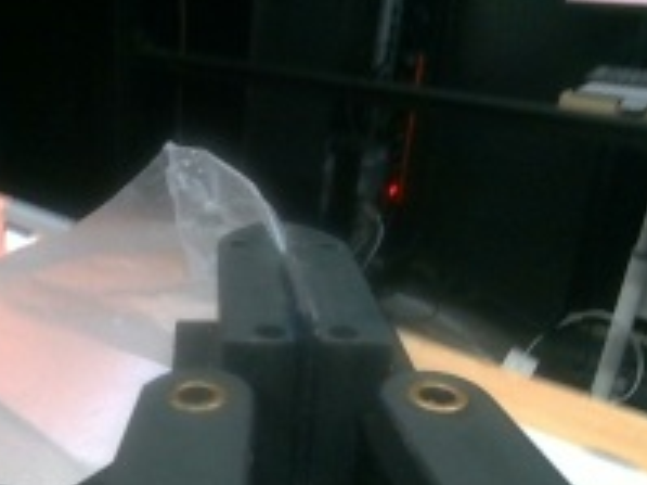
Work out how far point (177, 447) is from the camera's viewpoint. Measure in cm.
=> 6.2cm.
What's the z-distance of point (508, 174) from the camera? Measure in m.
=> 1.844m.
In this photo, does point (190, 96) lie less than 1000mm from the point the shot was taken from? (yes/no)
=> No.
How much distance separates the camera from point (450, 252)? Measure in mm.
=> 2014mm.
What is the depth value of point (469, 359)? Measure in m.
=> 0.528m.
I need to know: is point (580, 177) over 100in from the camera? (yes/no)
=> No.
